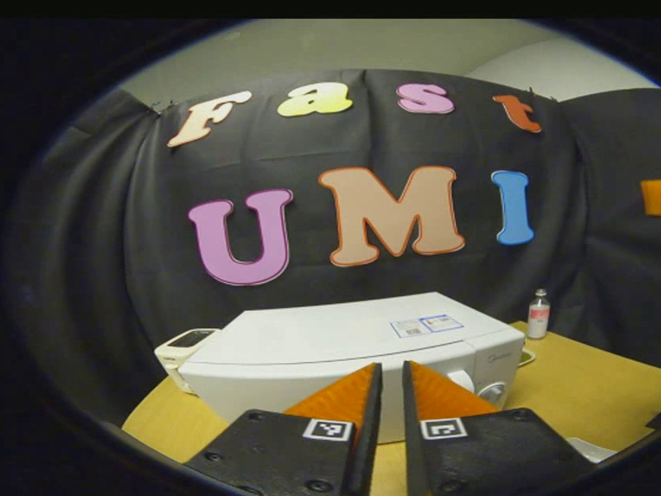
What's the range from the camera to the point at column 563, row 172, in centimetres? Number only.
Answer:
49.6
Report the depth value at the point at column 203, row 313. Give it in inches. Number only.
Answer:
25.3
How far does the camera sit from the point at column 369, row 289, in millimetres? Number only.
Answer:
632
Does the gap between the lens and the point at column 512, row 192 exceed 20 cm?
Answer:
yes
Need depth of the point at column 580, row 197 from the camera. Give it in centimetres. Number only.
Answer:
48.2
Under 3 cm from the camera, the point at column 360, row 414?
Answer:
no
